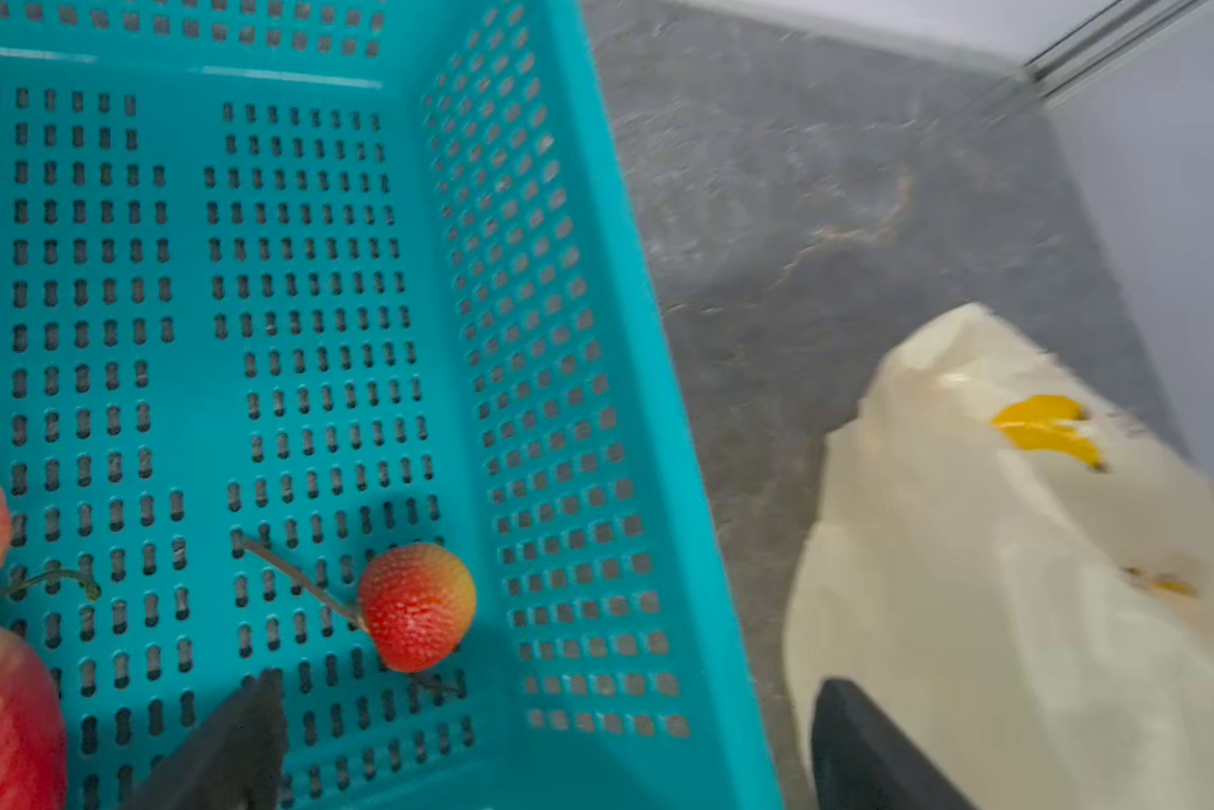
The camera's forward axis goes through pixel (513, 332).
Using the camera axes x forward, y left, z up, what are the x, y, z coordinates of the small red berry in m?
(0.231, 0.037, -0.085)
